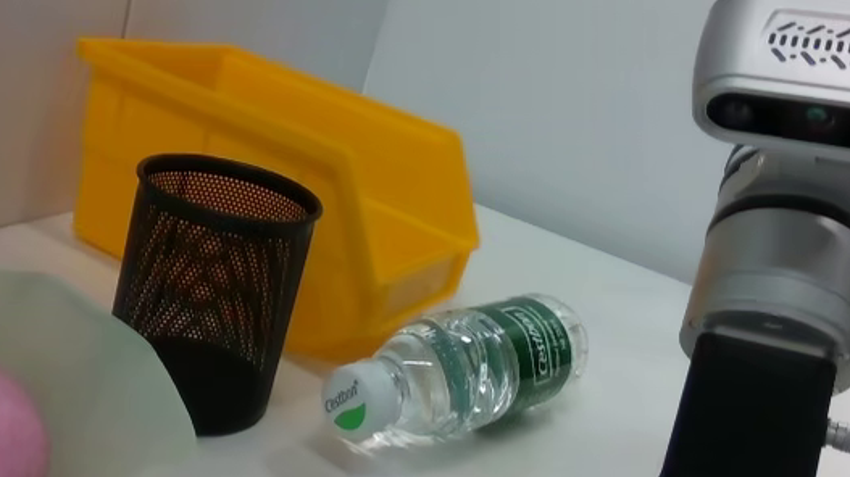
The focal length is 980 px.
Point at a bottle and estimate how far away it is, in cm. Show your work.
Location: (460, 368)
Edges: (432, 314), (476, 430)
Size in pixels = √((476 - 432)² + (430 - 314)²) = 124 px
Real size ≈ 6.0 cm
Depth = focal length · real size / size in pixels = 980 · 6.0 / 124 = 47.4 cm
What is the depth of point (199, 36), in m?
0.696
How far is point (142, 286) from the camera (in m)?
0.417
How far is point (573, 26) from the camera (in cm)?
91.4
